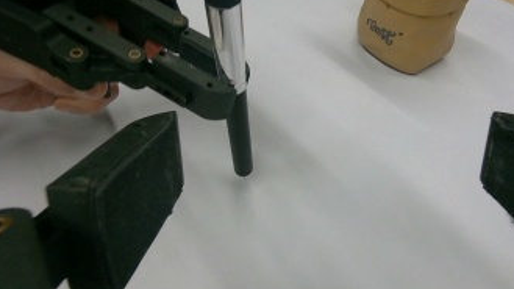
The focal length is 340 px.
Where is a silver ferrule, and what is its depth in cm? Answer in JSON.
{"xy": [225, 17], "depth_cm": 13.0}
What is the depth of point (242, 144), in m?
0.191
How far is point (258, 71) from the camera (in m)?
0.299
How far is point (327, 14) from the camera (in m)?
0.363
